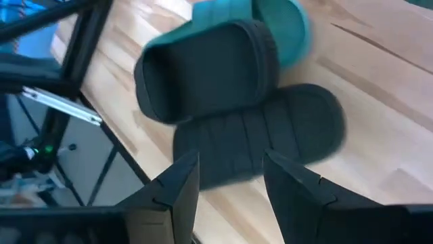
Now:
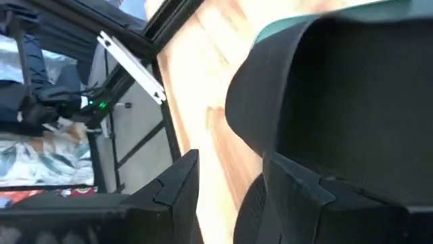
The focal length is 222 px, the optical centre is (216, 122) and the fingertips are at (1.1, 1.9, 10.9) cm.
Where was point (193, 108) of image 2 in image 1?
[123, 114]
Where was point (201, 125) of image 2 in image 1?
[134, 125]
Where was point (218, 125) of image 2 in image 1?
[143, 119]
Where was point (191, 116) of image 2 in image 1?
[125, 123]
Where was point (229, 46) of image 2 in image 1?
[129, 63]
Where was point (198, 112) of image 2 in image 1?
[127, 116]
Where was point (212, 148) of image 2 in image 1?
[147, 137]
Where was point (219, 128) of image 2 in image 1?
[144, 121]
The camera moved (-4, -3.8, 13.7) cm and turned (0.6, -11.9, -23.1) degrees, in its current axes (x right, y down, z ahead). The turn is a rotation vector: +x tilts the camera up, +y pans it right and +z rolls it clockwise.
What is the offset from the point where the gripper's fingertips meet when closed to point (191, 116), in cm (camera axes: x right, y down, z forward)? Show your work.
Match in image 1: (125, 123)
Lens distortion: small, but the shift is too small to rely on once the turn is undone
Depth: about 33.9 cm
Right of the camera = (x - centre x) * depth / focal length = (191 - 216) * 33.9 / 222 = -3.8 cm
Down from the camera = (y - centre y) * depth / focal length = (116 - 122) * 33.9 / 222 = -0.9 cm
Offset = (right, down, depth) - fingertips = (-3.8, -0.9, 33.9) - (1.1, 1.9, 10.9) = (-4.9, -2.8, 23.0) cm
If I closed now, would that point be between the fingertips? no
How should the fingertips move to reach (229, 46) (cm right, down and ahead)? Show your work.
Match in image 1: (129, 63)
Lens distortion: small, but the shift is too small to rely on once the turn is undone
Depth: about 31.7 cm
Right of the camera: about 2.0 cm
Down from the camera: about -10.8 cm
Offset = (right, down, depth) - fingertips = (2.0, -10.8, 31.7) - (1.1, 1.9, 10.9) = (0.9, -12.7, 20.8) cm
If I closed now, would that point be between the fingertips? no
